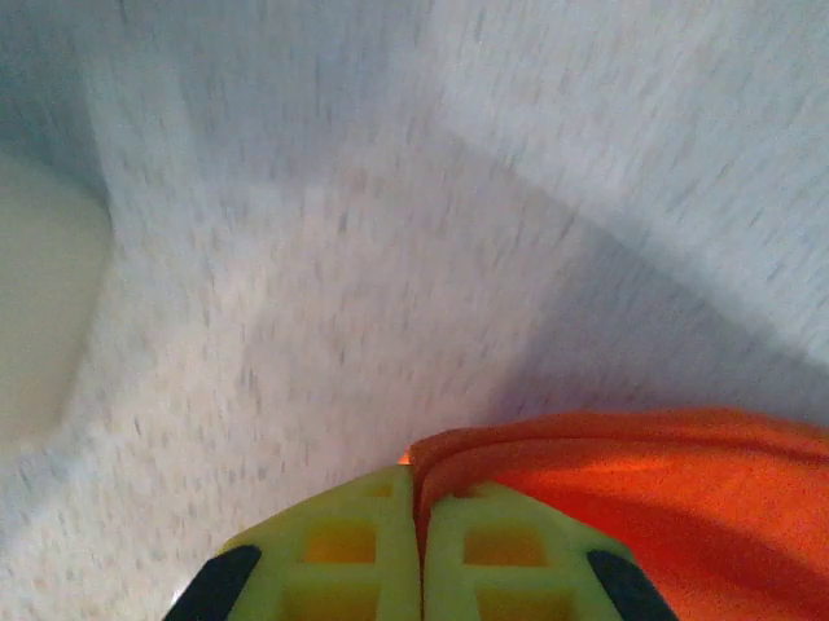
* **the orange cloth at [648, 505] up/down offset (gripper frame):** 0.078 m down
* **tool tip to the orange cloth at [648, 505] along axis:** 0.069 m
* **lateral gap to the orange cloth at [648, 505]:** 0.085 m right
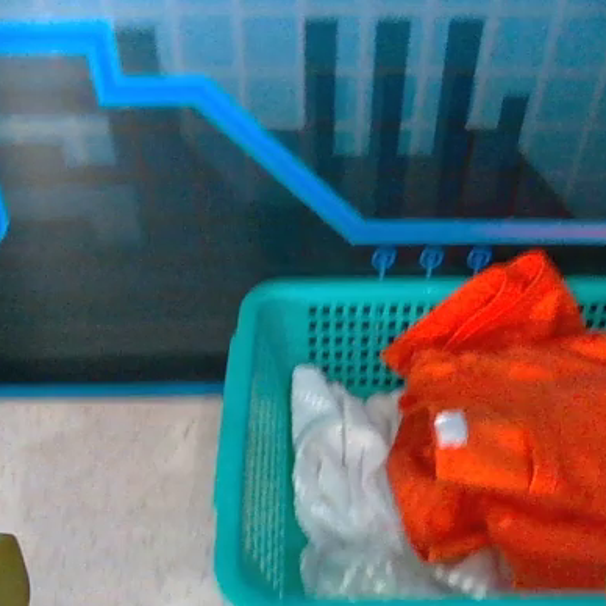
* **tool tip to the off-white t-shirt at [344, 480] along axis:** 0.281 m
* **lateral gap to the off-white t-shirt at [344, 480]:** 0.024 m right
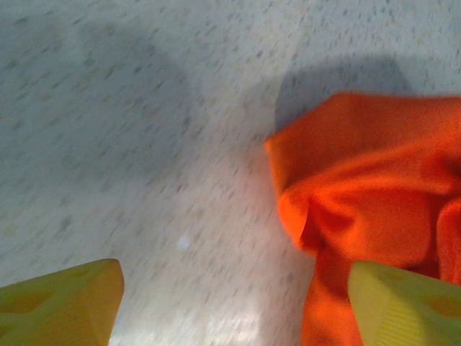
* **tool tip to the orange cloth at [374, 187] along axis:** 0.053 m
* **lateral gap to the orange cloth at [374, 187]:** 0.069 m right
